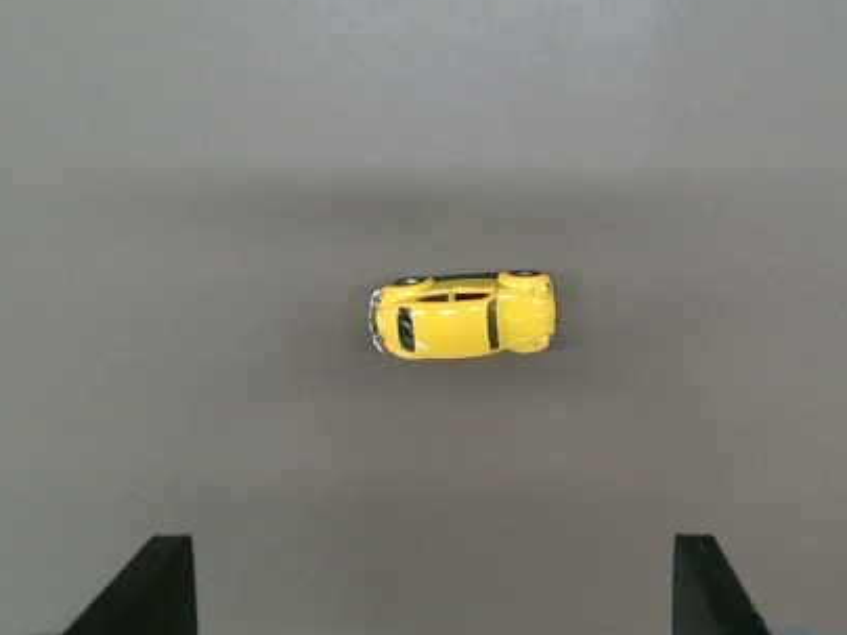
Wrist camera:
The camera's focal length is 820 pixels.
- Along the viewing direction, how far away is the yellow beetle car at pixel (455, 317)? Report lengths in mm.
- The camera is 458mm from the yellow beetle car at pixel (455, 317).
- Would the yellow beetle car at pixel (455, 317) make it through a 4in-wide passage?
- yes
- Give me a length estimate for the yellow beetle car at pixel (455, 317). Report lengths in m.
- Approximately 0.108m.
